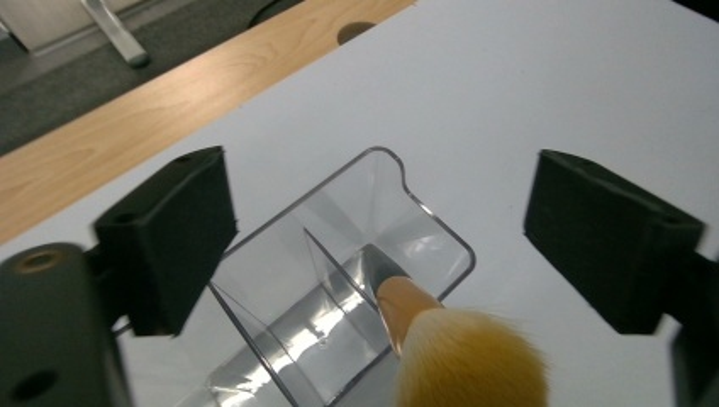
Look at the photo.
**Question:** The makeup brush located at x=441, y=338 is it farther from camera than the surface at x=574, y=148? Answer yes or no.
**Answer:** No.

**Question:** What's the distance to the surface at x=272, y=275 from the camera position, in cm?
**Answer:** I'd say 16.5 centimeters.

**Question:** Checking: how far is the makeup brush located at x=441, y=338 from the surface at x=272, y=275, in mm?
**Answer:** ~113 millimeters

